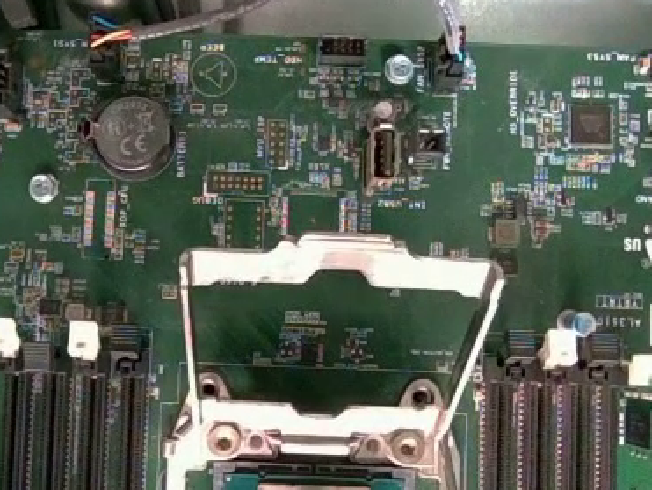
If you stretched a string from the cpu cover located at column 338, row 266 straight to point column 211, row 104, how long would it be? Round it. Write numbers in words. eight centimetres
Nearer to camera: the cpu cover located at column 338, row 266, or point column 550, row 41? the cpu cover located at column 338, row 266
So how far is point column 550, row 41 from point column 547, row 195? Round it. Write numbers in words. five centimetres
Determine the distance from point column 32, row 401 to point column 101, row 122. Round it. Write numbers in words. eight centimetres
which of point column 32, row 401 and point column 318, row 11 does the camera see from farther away point column 318, row 11
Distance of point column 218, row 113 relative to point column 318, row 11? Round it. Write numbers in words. five centimetres
